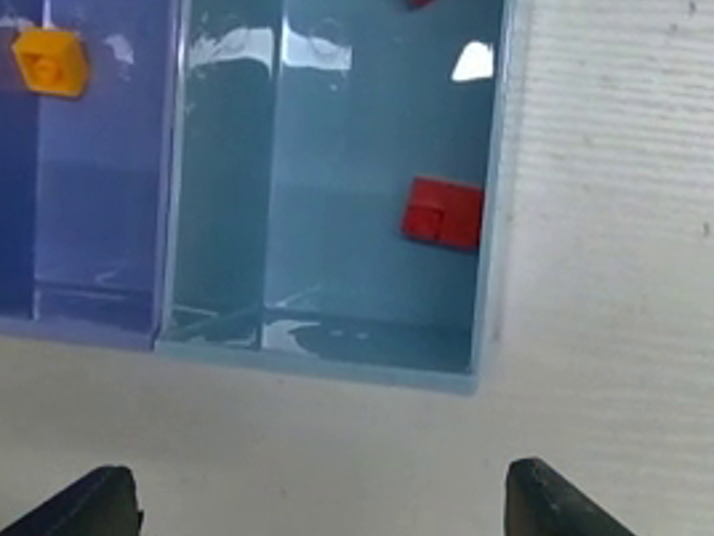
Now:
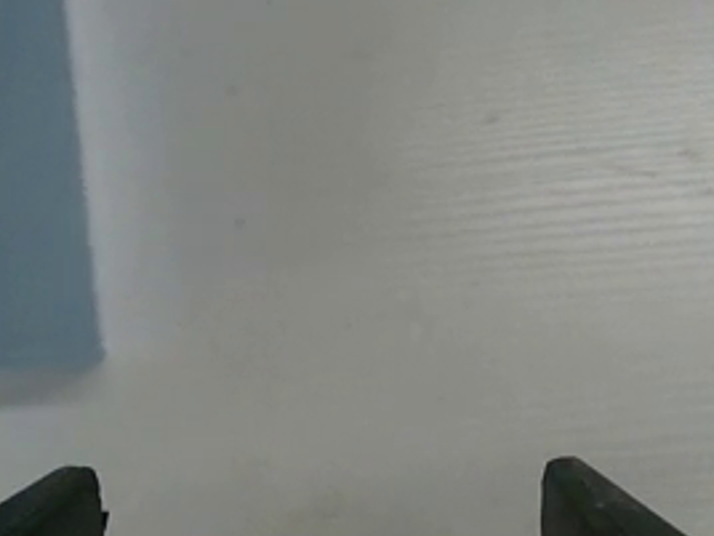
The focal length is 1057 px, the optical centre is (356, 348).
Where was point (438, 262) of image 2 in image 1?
out of view
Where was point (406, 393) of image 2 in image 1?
out of view
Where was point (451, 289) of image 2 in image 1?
out of view
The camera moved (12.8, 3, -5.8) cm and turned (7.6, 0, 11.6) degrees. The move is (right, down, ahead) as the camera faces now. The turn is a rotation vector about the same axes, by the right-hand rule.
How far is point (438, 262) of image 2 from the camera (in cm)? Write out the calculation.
Same point in image 1: out of view, so can't triangulate
Depth: about 33.0 cm
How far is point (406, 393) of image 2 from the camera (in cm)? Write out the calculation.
Same point in image 1: out of view, so can't triangulate
Depth: about 33.3 cm
